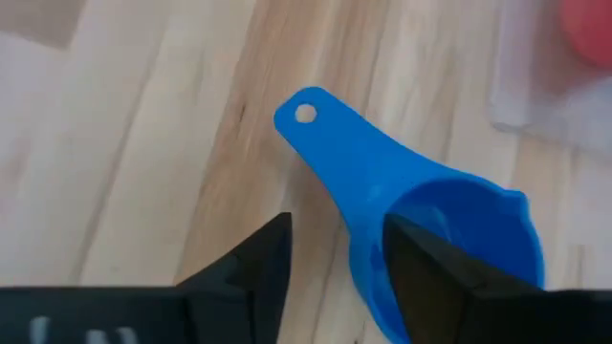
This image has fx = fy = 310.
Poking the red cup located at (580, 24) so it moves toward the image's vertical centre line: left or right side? right
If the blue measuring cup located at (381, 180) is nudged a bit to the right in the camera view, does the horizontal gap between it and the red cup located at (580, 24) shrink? yes
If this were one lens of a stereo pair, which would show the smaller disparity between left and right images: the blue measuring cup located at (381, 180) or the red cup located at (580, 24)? the red cup
